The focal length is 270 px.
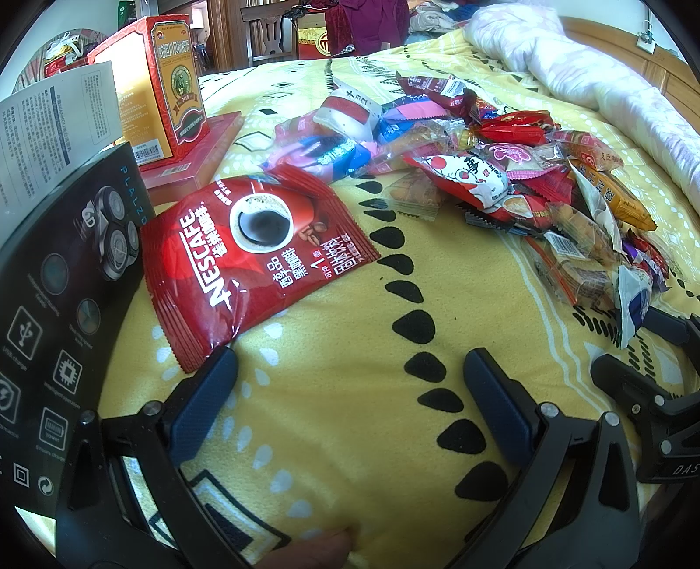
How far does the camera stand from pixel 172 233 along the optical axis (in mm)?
110

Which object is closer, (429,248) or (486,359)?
(486,359)

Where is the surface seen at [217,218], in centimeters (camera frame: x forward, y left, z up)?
(11.4, 6.0, 2.8)

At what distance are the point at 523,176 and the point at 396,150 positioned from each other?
9.1cm

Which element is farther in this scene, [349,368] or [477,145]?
[477,145]

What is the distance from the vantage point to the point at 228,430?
73mm

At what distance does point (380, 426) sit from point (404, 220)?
4.35 inches

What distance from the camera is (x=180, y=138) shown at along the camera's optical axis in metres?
0.178

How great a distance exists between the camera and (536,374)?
0.271ft

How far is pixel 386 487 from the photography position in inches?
2.32

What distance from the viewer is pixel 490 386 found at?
0.241 feet

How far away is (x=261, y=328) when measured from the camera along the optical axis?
105 millimetres

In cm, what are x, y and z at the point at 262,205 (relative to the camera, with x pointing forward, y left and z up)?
(12.1, 3.9, 3.4)

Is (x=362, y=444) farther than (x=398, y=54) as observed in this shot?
No

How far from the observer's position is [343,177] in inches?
6.96

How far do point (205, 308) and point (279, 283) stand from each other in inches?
1.32

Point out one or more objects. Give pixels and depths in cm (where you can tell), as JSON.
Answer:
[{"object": "flat red box", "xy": [195, 154], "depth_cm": 19.1}, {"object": "red Nescafe sachet", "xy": [258, 258], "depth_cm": 11.2}, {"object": "orange-red box", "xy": [153, 83]}, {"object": "black shaver box", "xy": [57, 307]}, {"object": "white printed box", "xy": [53, 127]}]

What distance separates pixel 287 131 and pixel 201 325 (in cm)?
17.0
